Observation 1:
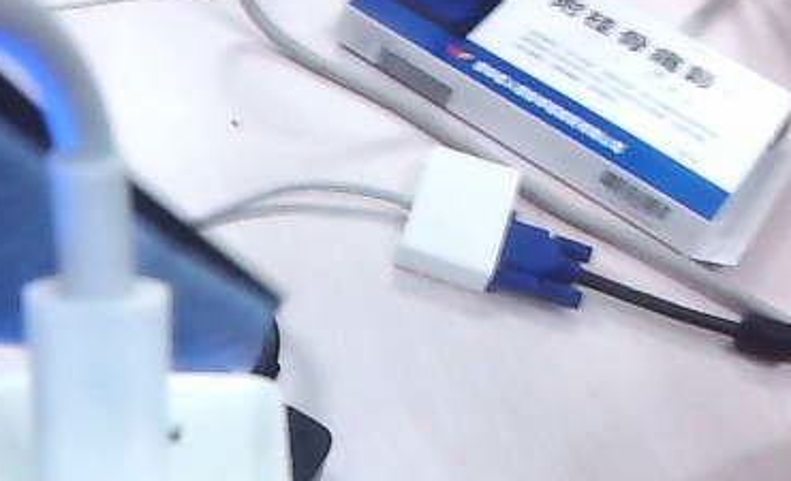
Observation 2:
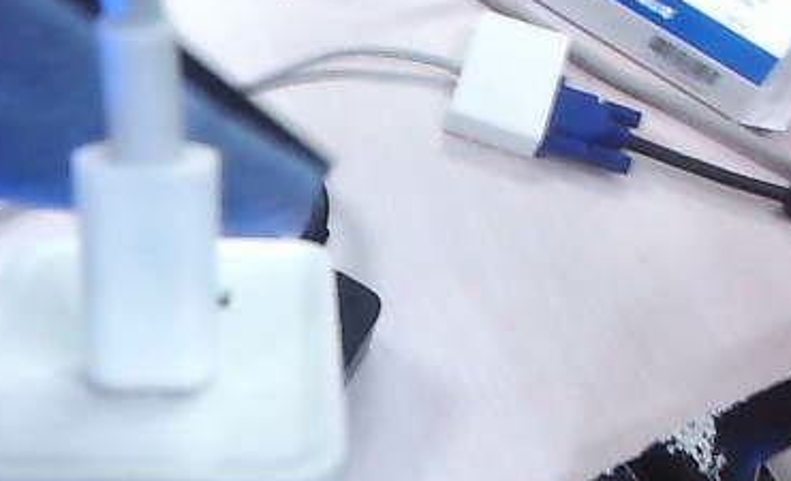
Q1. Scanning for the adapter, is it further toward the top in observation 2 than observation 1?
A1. yes

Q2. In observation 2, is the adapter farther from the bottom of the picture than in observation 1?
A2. yes

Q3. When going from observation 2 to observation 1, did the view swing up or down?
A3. up

